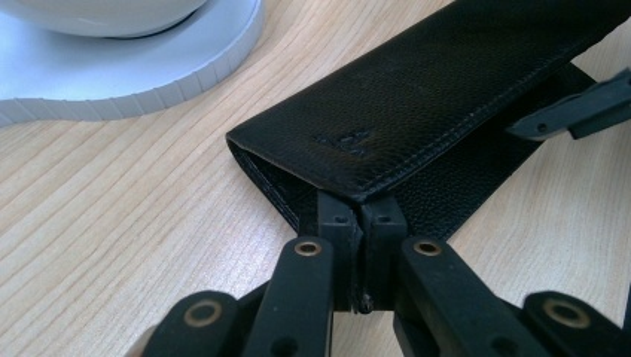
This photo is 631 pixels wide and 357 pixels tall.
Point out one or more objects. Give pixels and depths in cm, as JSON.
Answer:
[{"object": "case", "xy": [415, 104], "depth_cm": 10.3}]

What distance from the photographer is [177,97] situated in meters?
0.163

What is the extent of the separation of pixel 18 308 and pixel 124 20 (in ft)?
0.400

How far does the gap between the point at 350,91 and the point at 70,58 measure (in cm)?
14.0

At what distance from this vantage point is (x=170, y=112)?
6.46 inches

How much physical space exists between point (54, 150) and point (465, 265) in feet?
0.579

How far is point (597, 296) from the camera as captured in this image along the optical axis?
141 mm

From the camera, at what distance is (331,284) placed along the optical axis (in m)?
0.061

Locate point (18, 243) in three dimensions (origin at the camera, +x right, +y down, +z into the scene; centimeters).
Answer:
(-12.1, 2.7, 13.0)

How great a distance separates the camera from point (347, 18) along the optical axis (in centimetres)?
20.6

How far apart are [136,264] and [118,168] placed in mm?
47

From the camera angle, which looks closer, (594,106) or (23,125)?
(594,106)

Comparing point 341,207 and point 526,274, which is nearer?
point 341,207

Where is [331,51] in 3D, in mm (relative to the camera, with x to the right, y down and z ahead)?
(10, -76, 193)

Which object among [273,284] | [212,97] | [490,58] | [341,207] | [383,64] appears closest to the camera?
[273,284]

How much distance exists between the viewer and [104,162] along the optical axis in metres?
0.149

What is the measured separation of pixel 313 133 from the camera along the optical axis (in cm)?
10.5

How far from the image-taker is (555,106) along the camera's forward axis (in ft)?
0.324
